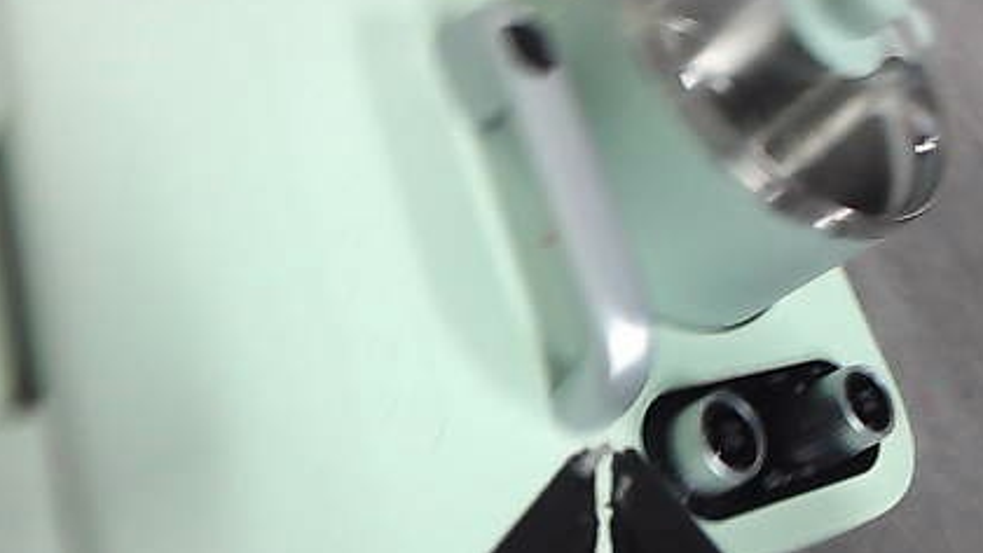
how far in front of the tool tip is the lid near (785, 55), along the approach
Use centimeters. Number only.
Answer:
27.7
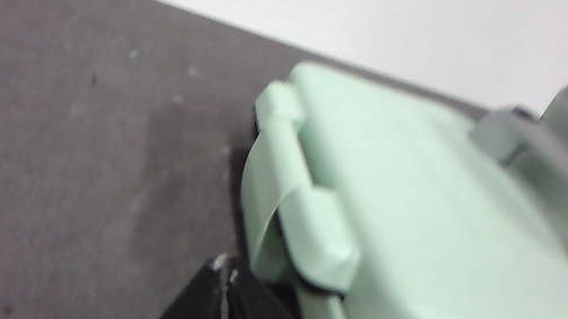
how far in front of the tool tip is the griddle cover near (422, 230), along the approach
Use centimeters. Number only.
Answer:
12.0
